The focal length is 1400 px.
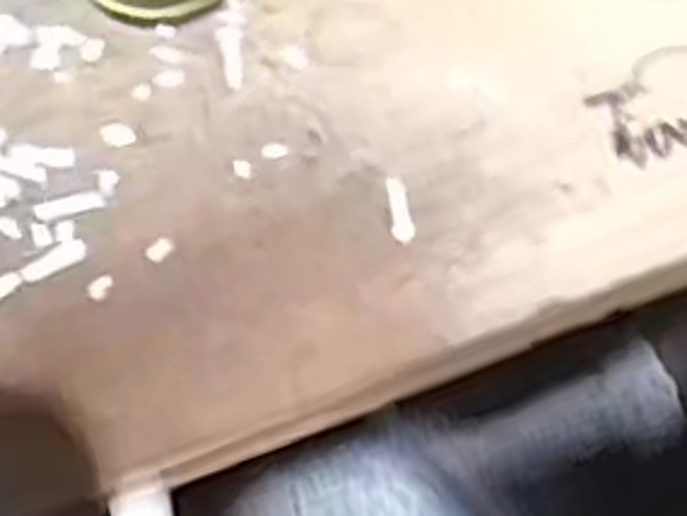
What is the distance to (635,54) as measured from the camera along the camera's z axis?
1.529 ft

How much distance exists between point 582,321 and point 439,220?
0.183 feet

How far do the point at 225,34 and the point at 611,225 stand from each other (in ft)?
0.490

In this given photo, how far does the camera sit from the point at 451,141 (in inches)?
18.16

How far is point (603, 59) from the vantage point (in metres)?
0.466

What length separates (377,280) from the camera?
440mm

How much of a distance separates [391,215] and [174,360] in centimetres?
8.1

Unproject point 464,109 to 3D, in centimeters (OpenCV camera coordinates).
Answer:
(4.1, -5.0, 46.5)

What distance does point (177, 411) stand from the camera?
42.8 cm

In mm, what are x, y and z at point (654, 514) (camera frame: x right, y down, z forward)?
(198, 163, 883)

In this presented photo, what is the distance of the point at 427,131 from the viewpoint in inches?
18.25

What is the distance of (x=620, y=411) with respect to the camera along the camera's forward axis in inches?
34.84

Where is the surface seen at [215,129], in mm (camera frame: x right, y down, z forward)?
(-42, -43, 471)

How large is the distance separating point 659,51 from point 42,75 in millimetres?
211

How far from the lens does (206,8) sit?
49.2cm

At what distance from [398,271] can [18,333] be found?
0.389 feet

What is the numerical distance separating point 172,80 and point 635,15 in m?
0.160

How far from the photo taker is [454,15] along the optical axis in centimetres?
48.1
